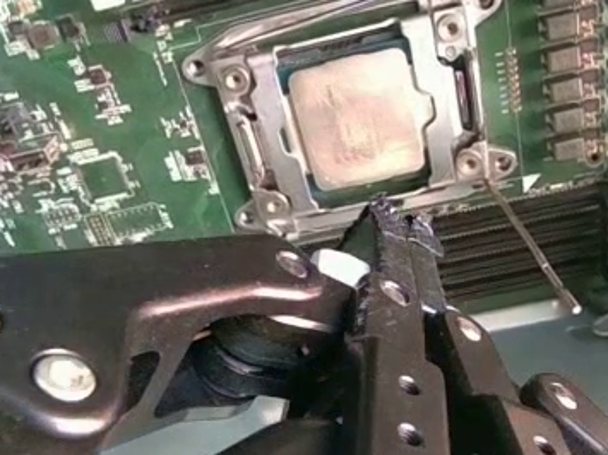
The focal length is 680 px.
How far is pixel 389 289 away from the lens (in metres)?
0.124

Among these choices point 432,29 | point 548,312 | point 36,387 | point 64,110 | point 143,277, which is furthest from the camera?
point 548,312

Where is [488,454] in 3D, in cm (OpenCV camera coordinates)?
(2.6, 3.1, 9.1)

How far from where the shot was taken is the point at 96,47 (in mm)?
226

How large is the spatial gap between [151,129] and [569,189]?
0.149 m

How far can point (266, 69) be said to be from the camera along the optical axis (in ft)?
0.721

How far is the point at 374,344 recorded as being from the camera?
0.319 feet

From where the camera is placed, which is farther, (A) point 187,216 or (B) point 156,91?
(A) point 187,216

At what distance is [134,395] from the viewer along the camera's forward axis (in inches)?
3.58

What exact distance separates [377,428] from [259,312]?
1.24 inches

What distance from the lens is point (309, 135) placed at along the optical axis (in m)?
0.229

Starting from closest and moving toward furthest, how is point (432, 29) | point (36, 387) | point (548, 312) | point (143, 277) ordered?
point (36, 387) → point (143, 277) → point (432, 29) → point (548, 312)

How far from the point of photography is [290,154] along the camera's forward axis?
23.3 cm

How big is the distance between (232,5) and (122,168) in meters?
0.069

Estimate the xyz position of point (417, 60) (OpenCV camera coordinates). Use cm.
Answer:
(3.6, -5.2, 21.6)

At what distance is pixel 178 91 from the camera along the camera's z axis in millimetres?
232

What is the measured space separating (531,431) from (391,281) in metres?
0.043

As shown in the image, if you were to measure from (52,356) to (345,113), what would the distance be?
16.7 cm

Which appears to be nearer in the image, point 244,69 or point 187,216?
point 244,69

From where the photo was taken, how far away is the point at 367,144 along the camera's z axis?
229 mm

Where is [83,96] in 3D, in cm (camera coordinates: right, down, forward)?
(-7.3, -4.3, 23.4)

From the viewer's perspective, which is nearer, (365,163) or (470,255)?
(365,163)
